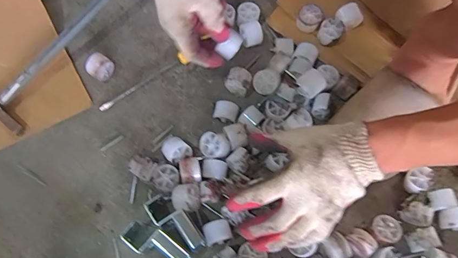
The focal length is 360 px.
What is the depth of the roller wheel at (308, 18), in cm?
55.9
